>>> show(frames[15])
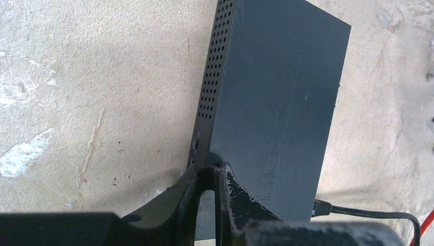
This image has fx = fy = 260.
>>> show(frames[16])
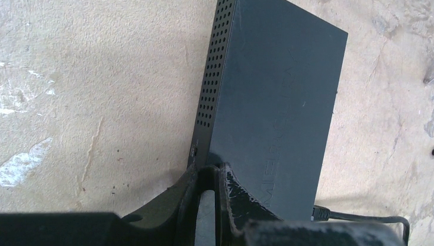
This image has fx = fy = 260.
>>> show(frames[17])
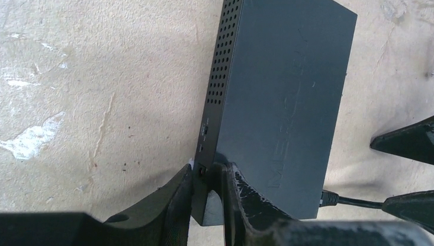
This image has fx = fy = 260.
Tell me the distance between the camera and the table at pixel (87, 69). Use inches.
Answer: 5.2 inches
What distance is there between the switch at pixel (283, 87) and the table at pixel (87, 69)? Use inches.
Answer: 4.5 inches
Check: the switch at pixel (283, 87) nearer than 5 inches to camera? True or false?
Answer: False
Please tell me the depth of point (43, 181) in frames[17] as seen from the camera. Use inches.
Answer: 5.1 inches
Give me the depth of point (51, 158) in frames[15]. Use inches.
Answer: 5.2 inches
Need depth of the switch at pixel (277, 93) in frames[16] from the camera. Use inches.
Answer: 6.3 inches
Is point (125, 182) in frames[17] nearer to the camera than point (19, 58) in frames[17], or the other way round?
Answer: Point (19, 58) in frames[17]
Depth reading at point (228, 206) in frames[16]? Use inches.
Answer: 3.4 inches
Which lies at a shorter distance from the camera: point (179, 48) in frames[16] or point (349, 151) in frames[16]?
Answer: Point (179, 48) in frames[16]
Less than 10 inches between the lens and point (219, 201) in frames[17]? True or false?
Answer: True
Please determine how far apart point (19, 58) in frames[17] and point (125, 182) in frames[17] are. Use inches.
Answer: 3.2 inches
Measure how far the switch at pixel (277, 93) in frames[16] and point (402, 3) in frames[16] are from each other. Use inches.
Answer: 8.4 inches
